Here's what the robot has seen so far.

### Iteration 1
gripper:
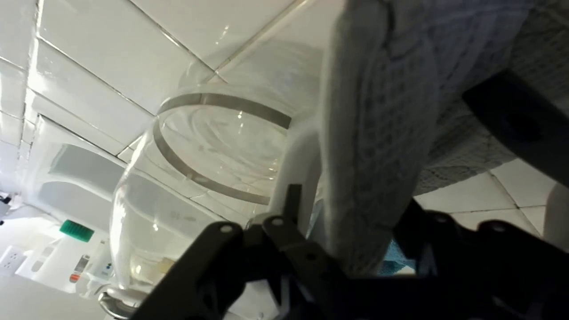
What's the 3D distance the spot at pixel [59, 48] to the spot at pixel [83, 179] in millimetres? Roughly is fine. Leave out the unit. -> 554
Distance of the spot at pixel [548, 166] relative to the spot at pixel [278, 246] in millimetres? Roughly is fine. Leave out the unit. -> 116
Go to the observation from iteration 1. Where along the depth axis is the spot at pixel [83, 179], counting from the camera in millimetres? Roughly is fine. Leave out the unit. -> 731
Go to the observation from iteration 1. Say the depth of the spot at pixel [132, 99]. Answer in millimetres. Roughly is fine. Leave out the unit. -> 297

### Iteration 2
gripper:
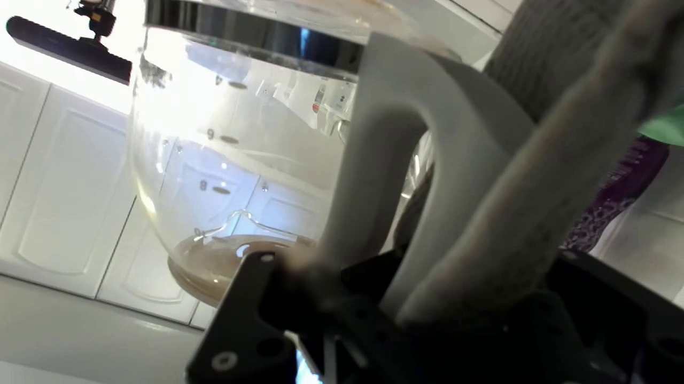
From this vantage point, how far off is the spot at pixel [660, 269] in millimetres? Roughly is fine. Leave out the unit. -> 466
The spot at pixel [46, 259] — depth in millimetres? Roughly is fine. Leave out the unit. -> 1659
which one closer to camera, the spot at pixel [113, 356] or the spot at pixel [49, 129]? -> spot at pixel [49, 129]
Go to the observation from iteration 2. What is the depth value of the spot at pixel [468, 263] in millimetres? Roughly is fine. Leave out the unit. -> 86
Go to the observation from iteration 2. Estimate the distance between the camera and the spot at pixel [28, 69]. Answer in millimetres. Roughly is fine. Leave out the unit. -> 1363

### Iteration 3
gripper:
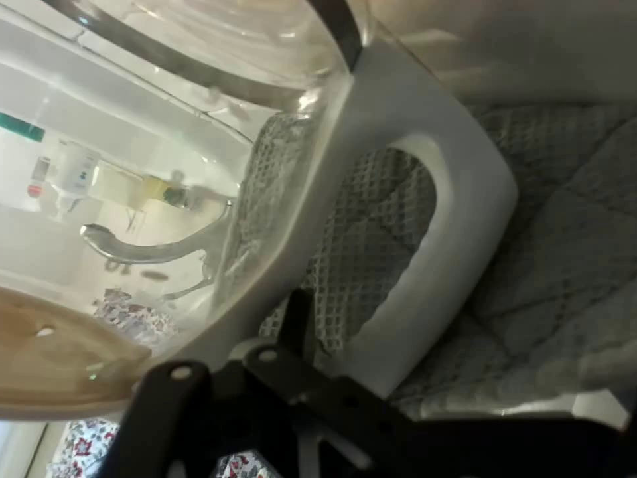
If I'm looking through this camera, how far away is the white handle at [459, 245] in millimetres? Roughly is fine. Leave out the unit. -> 150
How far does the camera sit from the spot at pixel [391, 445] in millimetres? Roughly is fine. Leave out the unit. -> 78
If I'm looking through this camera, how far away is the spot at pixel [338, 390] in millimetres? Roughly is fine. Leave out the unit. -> 93
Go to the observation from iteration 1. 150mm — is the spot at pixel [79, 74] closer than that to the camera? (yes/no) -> no
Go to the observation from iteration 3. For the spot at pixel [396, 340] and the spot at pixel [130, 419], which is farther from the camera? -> spot at pixel [396, 340]

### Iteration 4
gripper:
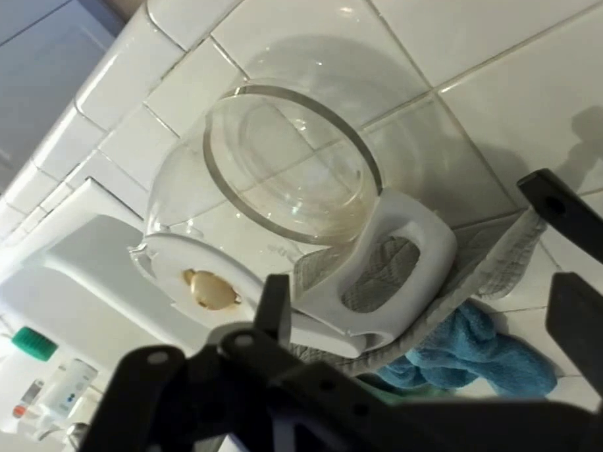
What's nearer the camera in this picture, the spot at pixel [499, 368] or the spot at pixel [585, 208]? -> spot at pixel [585, 208]
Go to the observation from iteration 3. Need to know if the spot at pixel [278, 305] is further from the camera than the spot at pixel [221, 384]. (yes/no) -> yes
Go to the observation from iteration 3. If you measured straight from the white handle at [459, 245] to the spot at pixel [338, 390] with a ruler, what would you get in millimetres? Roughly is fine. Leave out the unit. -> 74
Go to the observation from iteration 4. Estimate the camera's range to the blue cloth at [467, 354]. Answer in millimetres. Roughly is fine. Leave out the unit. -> 429
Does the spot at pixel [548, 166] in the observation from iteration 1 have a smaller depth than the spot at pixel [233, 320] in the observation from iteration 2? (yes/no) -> no
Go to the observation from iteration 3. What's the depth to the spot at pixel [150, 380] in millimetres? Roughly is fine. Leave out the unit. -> 107
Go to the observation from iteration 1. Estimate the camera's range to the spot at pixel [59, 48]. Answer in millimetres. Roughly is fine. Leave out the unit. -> 266
